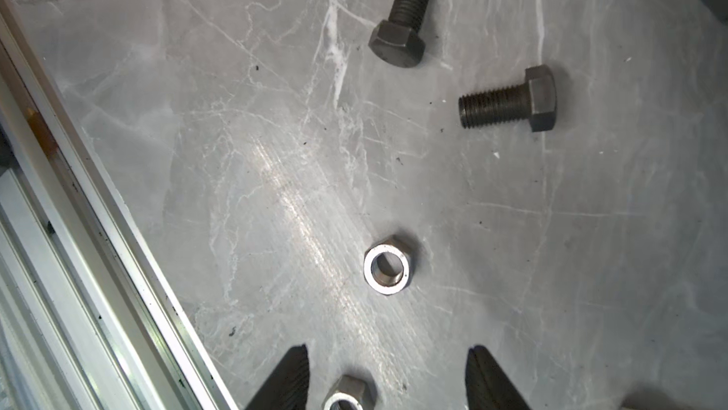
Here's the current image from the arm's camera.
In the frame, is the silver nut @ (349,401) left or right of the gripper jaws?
left

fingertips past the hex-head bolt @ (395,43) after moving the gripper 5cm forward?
nope

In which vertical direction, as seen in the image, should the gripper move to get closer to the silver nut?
down

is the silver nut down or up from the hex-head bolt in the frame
down

